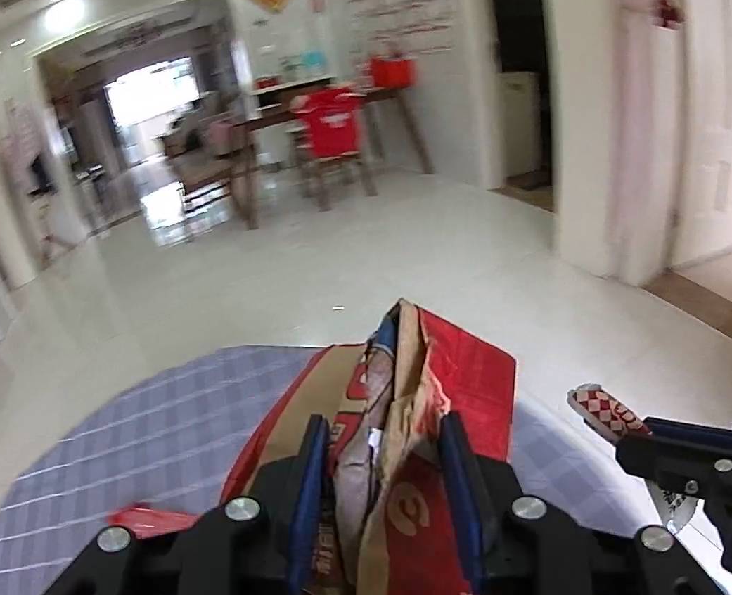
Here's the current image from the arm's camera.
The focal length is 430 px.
Locate the red scrap and estimate the distance from the camera (m). If something is missing from the image, reply 'none'.
Answer:
(x=145, y=518), 0.26 m
Give a pixel on a red paper bag, and its distance along the optical axis in m. If something is missing from the image, reply 'none'.
Answer:
(x=448, y=381), 0.13 m
What's the depth to pixel (x=81, y=77)? I need it in m.
Answer:
From where the picture was taken, pixel (x=81, y=77) is about 3.71 m away.
Determine the distance from pixel (x=101, y=96) to pixel (x=670, y=126). I need it in m.
Answer:
The distance from pixel (x=101, y=96) to pixel (x=670, y=126) is 5.24 m.
